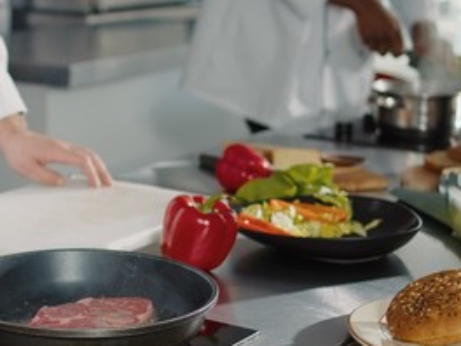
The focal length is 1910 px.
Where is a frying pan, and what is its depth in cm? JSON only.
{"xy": [65, 282], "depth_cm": 207.6}
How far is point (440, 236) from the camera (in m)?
2.47
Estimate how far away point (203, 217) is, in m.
2.26
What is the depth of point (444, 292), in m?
1.96
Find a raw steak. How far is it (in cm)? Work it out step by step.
Pixel: (96, 313)
Edges: (30, 320), (154, 310)
Span in the image = √((154 − 30)² + (320 − 310)²) = 124 px
Real span ≈ 12.9 cm
Depth = focal length × real span ÷ span in the image = 1910 × 12.9 ÷ 124 = 198.7 cm
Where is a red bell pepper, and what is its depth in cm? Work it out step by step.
Pixel: (198, 231)
Edges: (161, 238), (236, 224)
Span in the image = √((236 − 161)² + (238 − 224)²) = 76 px
Real span ≈ 9.1 cm
Depth = focal length × real span ÷ span in the image = 1910 × 9.1 ÷ 76 = 228.7 cm
